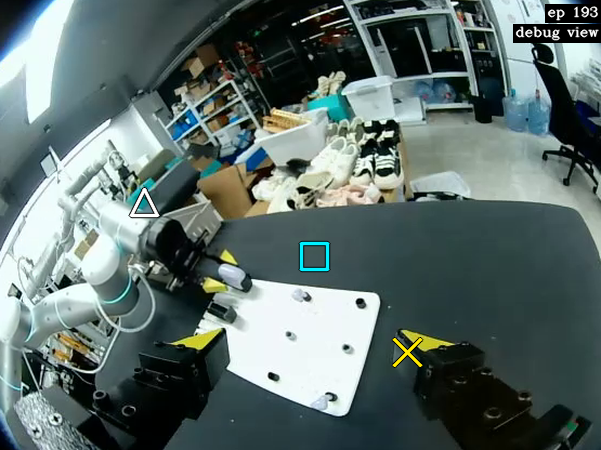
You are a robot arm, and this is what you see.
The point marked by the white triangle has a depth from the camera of 177.0cm.
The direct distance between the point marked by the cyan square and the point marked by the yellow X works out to 30.0cm.
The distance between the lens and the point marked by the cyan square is 37.6cm.
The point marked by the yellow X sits 7.6cm from the camera.
